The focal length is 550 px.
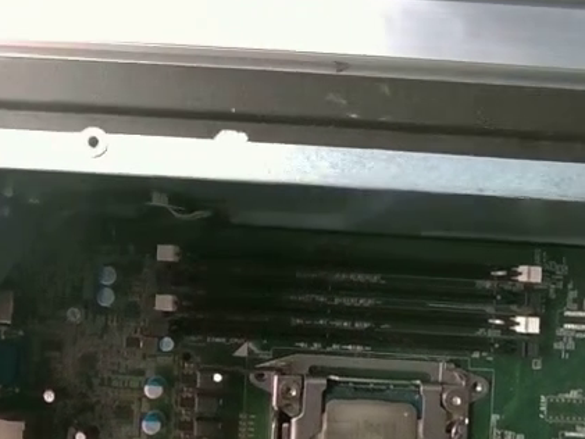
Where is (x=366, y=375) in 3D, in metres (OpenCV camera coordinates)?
(0.031, 0.067, 0.234)

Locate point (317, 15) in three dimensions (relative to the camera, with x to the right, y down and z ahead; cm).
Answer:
(1.2, -9.8, 27.8)

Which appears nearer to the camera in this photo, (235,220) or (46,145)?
(46,145)

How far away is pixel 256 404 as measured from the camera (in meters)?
0.230

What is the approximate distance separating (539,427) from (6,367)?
0.230 m

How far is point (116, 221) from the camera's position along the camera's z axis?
234 mm

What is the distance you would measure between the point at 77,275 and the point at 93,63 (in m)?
0.161

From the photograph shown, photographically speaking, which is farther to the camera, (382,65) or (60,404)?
(382,65)

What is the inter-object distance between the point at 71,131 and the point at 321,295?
0.532 ft

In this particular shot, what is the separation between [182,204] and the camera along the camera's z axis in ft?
0.700

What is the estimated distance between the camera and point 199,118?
0.302 ft

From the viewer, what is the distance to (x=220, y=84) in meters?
0.092

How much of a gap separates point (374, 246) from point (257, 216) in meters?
0.052

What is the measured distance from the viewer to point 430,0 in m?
0.283

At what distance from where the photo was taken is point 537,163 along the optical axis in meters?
0.095

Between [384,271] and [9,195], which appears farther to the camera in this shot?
[384,271]

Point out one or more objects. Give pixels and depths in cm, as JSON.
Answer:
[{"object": "case wall", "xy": [224, 82], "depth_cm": 9.2}, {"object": "cpu", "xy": [367, 436], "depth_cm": 22.5}]

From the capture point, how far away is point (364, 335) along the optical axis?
9.33 inches
